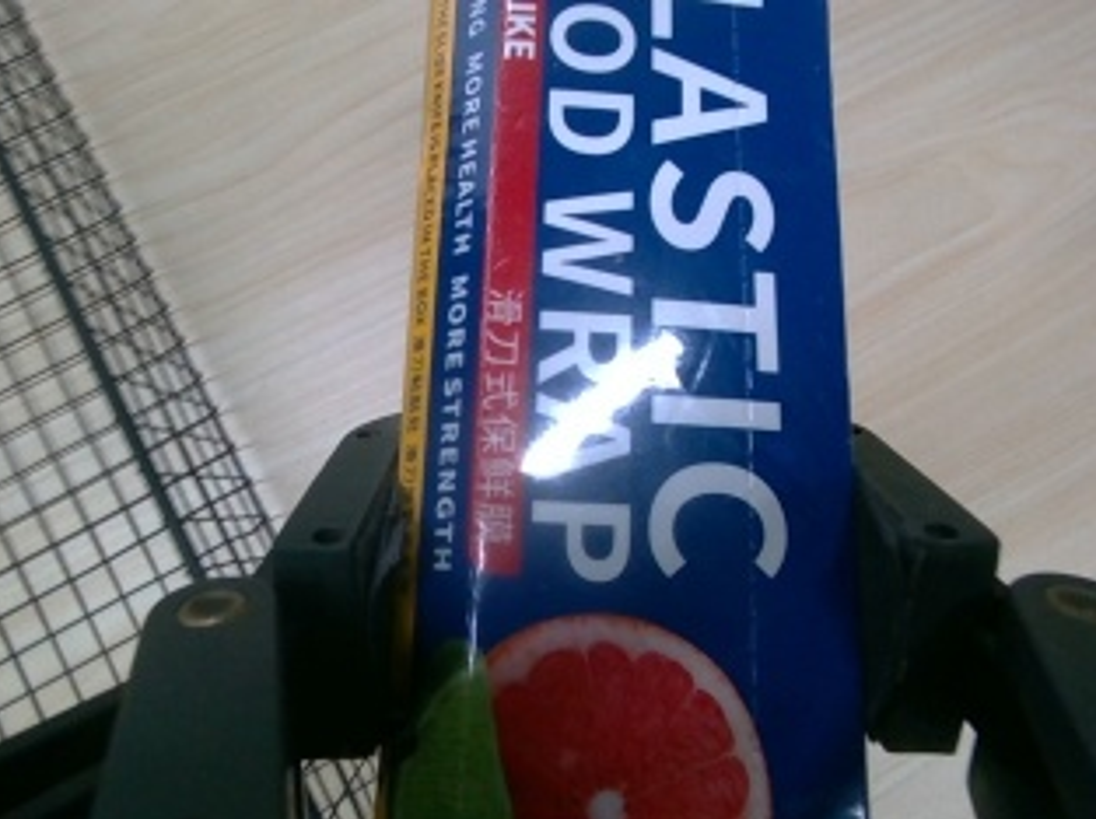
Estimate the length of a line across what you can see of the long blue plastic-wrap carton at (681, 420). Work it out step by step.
Real size ≈ 4.9 cm
Edges: (407, 420), (849, 420)
Size in the image = 849 - 407 = 442 px
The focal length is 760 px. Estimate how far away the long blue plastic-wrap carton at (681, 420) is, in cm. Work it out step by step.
Depth = focal length × real size / size in the image = 760 × 4.9 / 442 = 8.4 cm
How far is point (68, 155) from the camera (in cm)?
25.6
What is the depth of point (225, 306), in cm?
25.3
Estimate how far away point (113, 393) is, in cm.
17.0
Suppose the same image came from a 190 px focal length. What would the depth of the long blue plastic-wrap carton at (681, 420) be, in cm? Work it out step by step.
Depth = focal length × real size / size in the image = 190 × 4.9 / 442 = 2.1 cm
